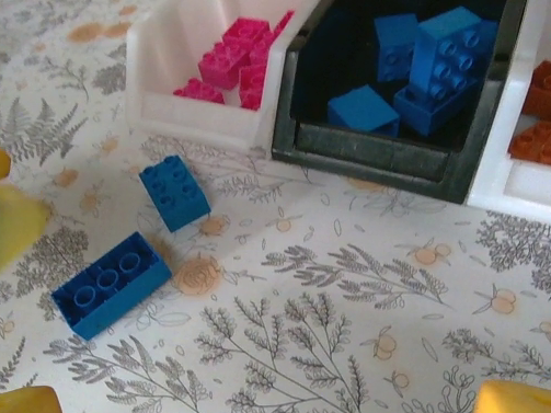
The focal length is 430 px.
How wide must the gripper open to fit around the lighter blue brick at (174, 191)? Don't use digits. Three centimetres
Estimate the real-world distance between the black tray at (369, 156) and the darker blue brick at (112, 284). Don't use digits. Seventeen centimetres
